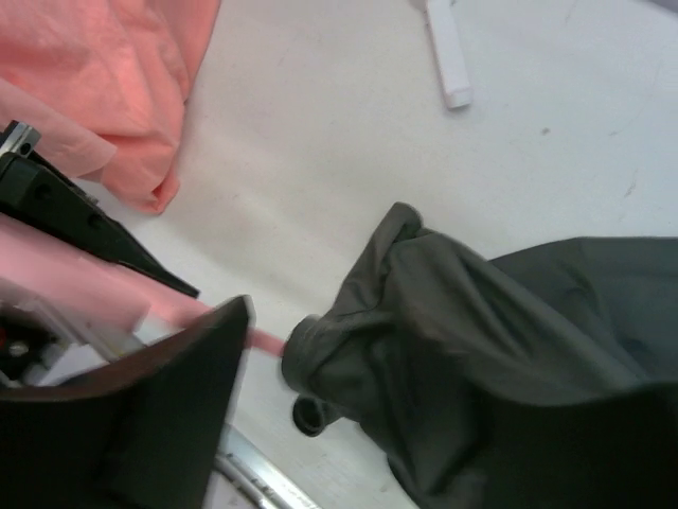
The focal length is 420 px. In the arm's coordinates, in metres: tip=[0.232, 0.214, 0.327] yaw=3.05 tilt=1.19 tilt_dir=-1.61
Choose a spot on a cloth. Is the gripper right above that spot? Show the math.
Cloth: pixel (512, 381)
Going straight down, the gripper lands at: (370, 361)
Gap right in the picture ≈ 0.048 m
Gap up in the picture ≈ -0.026 m
Picture right, in the arm's axes = (cos(yaw), sin(yaw)) = (cos(3.05), sin(3.05)) = (-0.996, 0.091)
Picture up, in the arm's axes = (-sin(yaw), cos(yaw)) = (-0.091, -0.996)
Move = gap right · picture right + gap up · picture up = 0.048 · (-0.996, 0.091) + (-0.026) · (-0.091, -0.996) = (-0.045, 0.030) m
Goal = tip + move = (0.232, 0.214) + (-0.045, 0.030) = (0.187, 0.244) m
Distance to move = √((-0.045)² + 0.030²) = 0.054 m
Lined up (within 0.02 m)? 0.054 ≥ 0.02, so no
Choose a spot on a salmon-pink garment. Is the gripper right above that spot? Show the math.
Salmon-pink garment: pixel (97, 73)
Going straight down, the gripper lands at: (370, 361)
Gap right in the picture ≈ -0.261 m
Gap up in the picture ≈ 0.272 m
Picture right, in the arm's axes = (cos(yaw), sin(yaw)) = (cos(3.05), sin(3.05)) = (-0.996, 0.091)
Picture up, in the arm's axes = (-sin(yaw), cos(yaw)) = (-0.091, -0.996)
Move = gap right · picture right + gap up · picture up = -0.261 · (-0.996, 0.091) + 0.272 · (-0.091, -0.996) = (0.235, -0.295) m
Goal = tip + move = (0.232, 0.214) + (0.235, -0.295) = (0.467, -0.081) m
Distance to move = √(0.235² + (-0.295)²) = 0.377 m
Lined up (within 0.02 m)? 0.377 ≥ 0.02, so no
